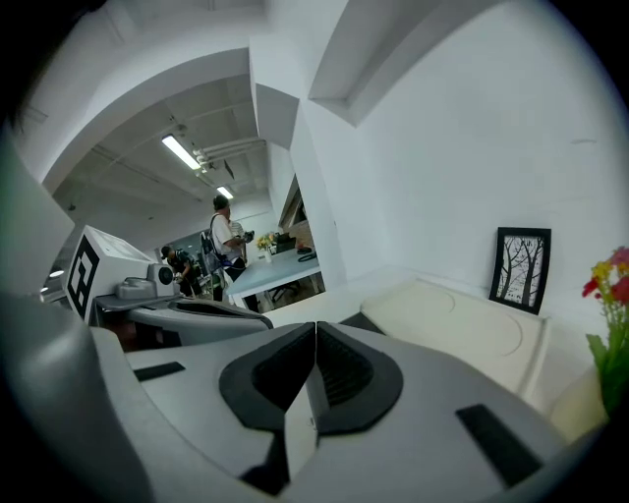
Of point x=387, y=200 and point x=182, y=228, the one with the larger depth is point x=182, y=228.
Measured point to point, point x=214, y=331 and point x=387, y=200 are five hundred sixty-two millimetres apart.
By my estimate, point x=251, y=126 is two thousand one hundred eighty-three millimetres from the camera.
Along the camera's viewing axis, point x=290, y=122 is five hundred sixty-eight millimetres out.
Of point x=265, y=208 and point x=214, y=331, the one farther from the camera is point x=265, y=208.
The depth of point x=338, y=258 is five hundred sixty millimetres.
A straight line from point x=265, y=208 to point x=251, y=126 would be three thousand one hundred fifty millimetres long.
